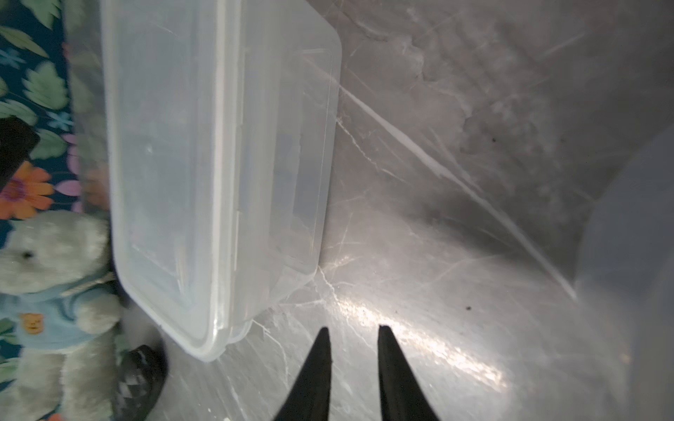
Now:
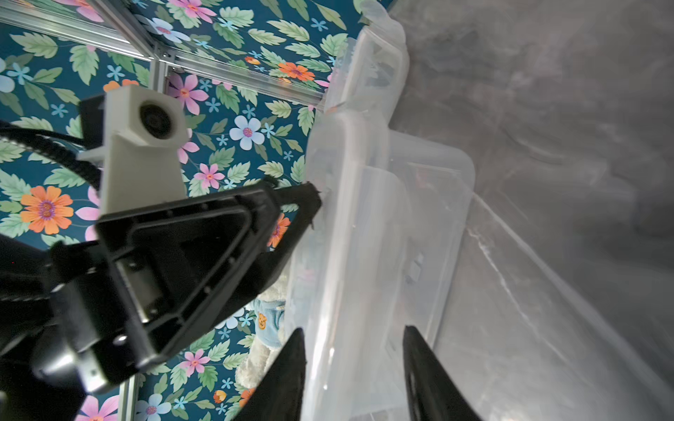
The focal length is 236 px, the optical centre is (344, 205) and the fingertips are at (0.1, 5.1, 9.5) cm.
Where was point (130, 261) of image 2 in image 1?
out of view
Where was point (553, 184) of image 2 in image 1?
[382, 57]
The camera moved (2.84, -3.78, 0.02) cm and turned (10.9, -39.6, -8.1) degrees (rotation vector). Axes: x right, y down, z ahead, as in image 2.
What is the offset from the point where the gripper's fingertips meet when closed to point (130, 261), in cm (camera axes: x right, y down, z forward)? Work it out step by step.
Match in image 1: out of view, so can't triangulate
Depth by eye ~ 9.9 cm
Right of the camera ~ -9.0 cm
Down from the camera ~ 2.2 cm
Offset = (right, down, depth) - fingertips = (-9.0, 2.2, 9.9) - (0.1, 5.1, 9.5) = (-9.1, -2.9, 0.4) cm
Would closing now pinch that exact spot? no
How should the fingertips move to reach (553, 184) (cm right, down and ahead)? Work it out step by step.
Match in image 1: (382, 57)
Lens distortion: small, but non-square pixels can throw off triangulation
Depth by eye ~ 9.8 cm
Right of the camera = (x - centre x) * depth / focal length = (553 - 344) * 9.8 / 236 = 8.7 cm
Down from the camera = (y - centre y) * depth / focal length = (184 - 205) * 9.8 / 236 = -0.9 cm
Offset = (right, down, depth) - fingertips = (8.7, -0.9, 9.8) - (0.1, 5.1, 9.5) = (8.6, -6.0, 0.3) cm
Would closing now pinch that exact spot? no
